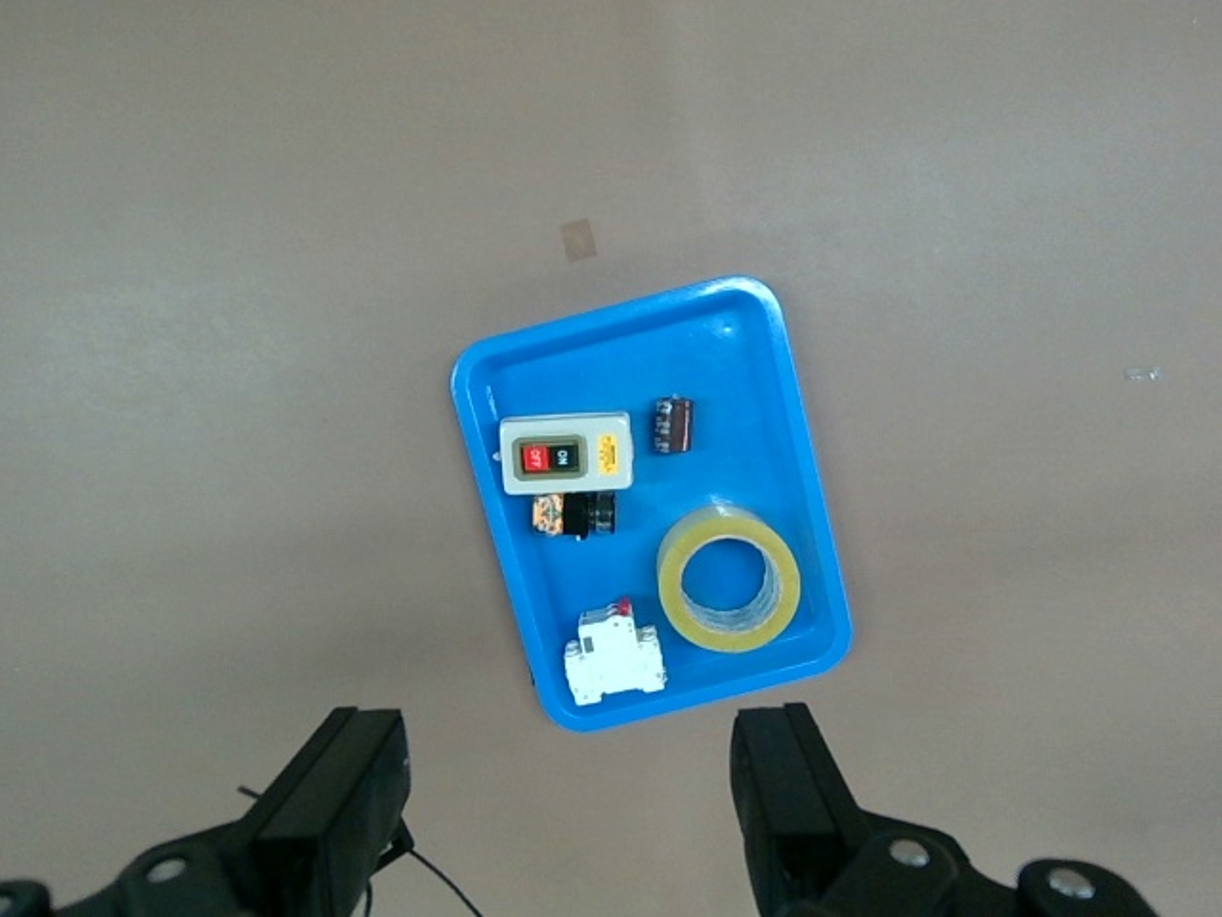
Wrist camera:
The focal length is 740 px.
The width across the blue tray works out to 262 mm.
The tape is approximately 109 mm in width.
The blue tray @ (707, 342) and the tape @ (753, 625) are 230 mm apart.
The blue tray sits 598 mm from the camera.
